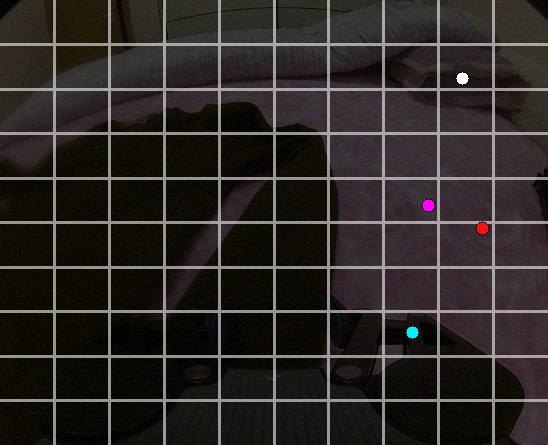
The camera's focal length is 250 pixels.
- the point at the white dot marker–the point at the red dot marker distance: 53.2 cm
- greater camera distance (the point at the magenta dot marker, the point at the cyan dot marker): The point at the magenta dot marker
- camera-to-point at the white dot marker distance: 43.8 cm
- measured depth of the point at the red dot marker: 21.9 cm
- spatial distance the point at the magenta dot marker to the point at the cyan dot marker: 20.8 cm
